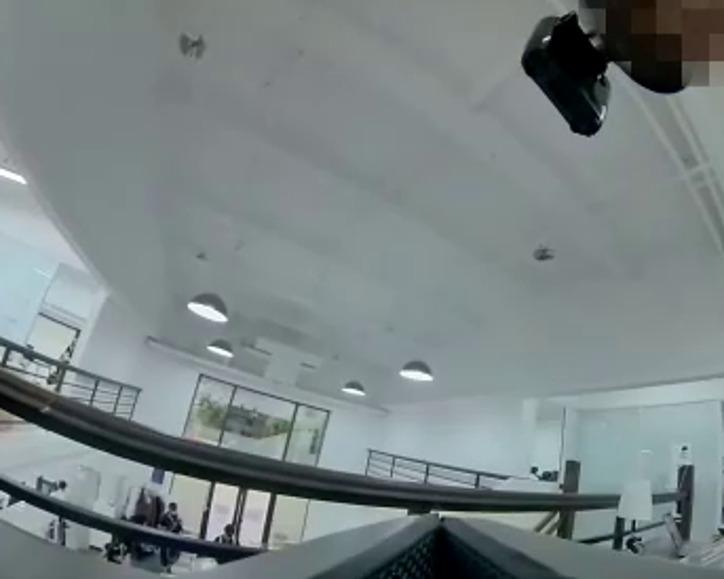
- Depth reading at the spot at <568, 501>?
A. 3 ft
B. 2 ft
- A
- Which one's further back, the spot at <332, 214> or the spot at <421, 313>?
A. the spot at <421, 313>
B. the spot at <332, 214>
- A
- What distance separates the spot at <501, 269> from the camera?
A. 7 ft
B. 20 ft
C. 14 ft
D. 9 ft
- C
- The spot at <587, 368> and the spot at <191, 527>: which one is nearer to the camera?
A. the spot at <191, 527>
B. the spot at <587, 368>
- B
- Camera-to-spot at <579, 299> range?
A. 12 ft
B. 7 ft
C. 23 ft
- A
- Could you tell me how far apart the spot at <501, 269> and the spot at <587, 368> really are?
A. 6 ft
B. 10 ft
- A
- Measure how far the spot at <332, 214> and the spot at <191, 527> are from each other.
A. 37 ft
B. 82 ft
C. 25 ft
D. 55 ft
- C
